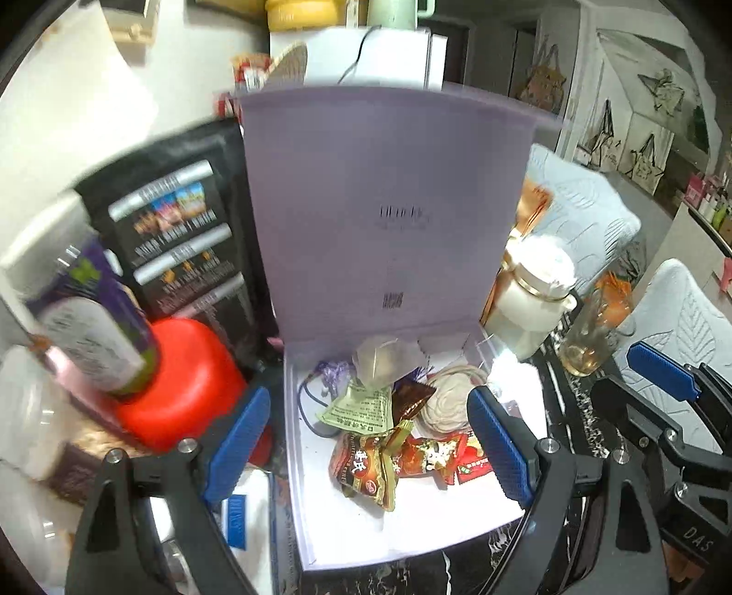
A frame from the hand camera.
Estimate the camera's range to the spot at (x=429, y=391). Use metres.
0.275 m
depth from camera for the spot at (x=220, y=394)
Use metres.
0.155 m
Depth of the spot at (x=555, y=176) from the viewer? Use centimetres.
57.1 cm
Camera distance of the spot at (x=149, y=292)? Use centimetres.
17.0 cm
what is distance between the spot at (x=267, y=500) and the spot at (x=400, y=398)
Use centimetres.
16.7 cm
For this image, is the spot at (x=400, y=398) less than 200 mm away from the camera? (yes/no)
No
